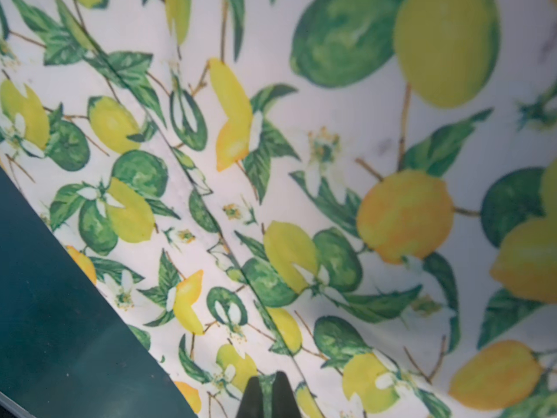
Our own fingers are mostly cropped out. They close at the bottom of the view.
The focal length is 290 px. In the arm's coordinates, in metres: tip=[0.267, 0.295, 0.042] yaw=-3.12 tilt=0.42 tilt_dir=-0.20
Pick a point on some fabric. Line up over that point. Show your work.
Fabric: pixel (350, 183)
Spot straight below the gripper: (282, 338)
Error right in the picture ≈ 0.020 m
Error up in the picture ≈ 0.062 m
Picture right, in the arm's axes = (cos(yaw), sin(yaw)) = (cos(-3.12), sin(-3.12)) = (-1.000, -0.022)
Picture up, in the arm's axes = (-sin(yaw), cos(yaw)) = (0.022, -1.000)
Move = error right × picture right + error up × picture up = 0.020 × (-1.000, -0.022) + 0.062 × (0.022, -1.000) = (-0.019, -0.062) m
New position = tip + move = (0.267, 0.295) + (-0.019, -0.062) = (0.248, 0.233) m
Distance to move = √((-0.019)² + (-0.062)²) = 0.065 m
Lined up to begin with (within 0.02 m)? 0.065 ≥ 0.02, so no
